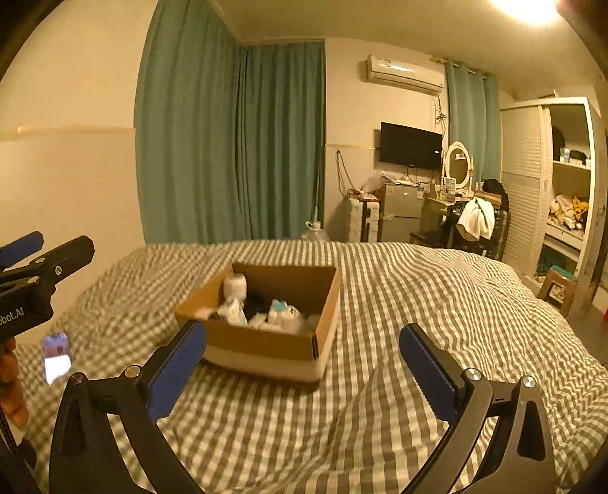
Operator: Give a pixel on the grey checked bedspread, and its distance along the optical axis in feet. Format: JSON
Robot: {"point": [437, 304], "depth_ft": 1.2}
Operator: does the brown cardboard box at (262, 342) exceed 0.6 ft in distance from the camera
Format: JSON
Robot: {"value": true}
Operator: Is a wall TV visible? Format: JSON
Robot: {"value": true}
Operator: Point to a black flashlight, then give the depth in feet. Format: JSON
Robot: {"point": null, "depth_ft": null}
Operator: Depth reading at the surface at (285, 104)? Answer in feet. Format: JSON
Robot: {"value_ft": 6.4}
